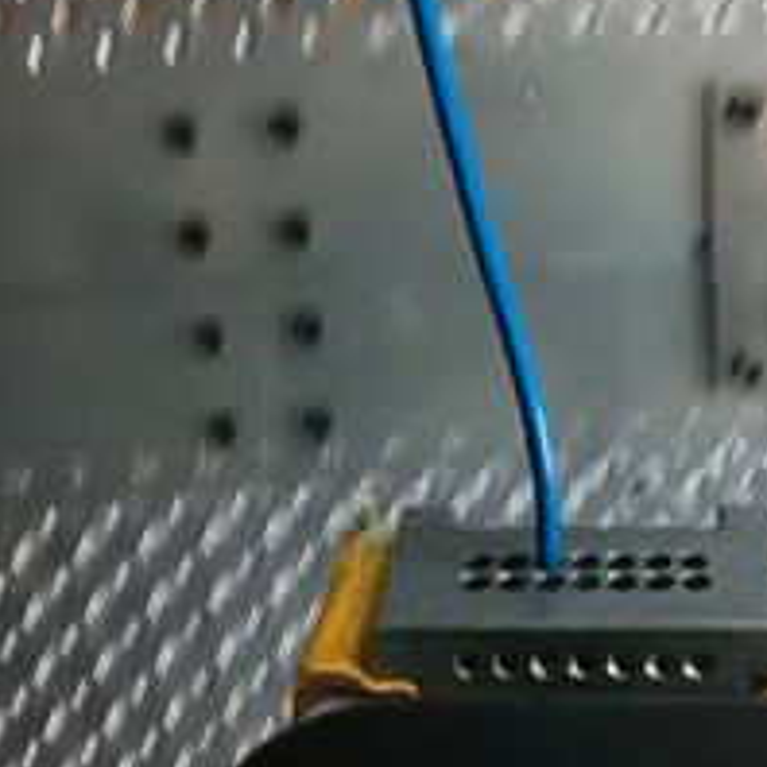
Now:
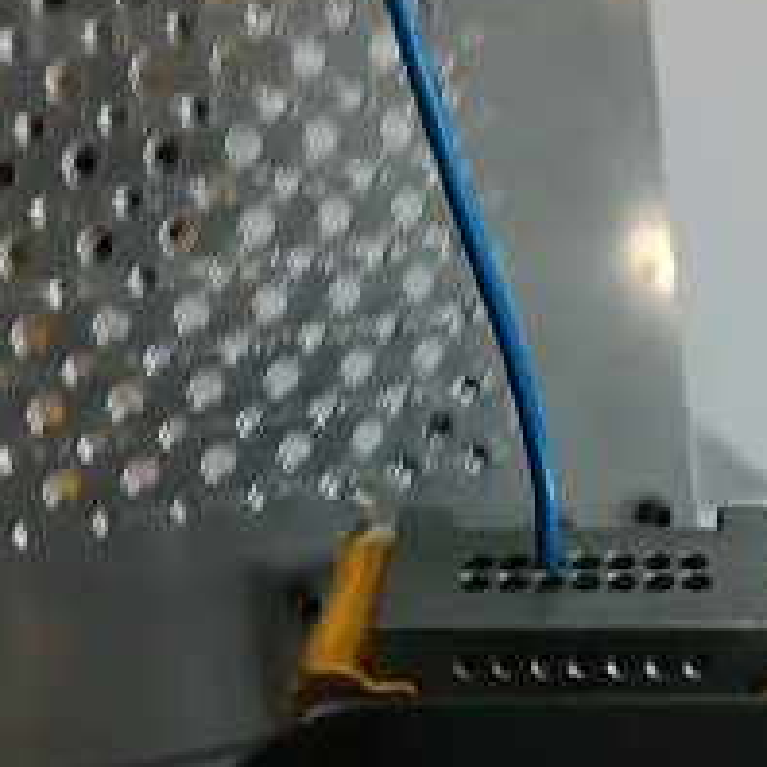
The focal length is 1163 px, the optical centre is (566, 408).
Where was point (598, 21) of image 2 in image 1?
out of view
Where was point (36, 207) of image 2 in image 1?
out of view
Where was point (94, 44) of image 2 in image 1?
out of view
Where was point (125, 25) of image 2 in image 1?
out of view
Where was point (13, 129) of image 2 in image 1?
out of view
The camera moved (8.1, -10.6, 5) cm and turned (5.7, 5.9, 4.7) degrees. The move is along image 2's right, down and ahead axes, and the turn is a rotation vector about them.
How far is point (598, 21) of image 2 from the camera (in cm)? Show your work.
In image 1: out of view, so can't triangulate
Depth by eye ~ 31.5 cm
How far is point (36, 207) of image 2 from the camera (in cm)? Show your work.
In image 1: out of view, so can't triangulate
Depth by eye ~ 29.6 cm
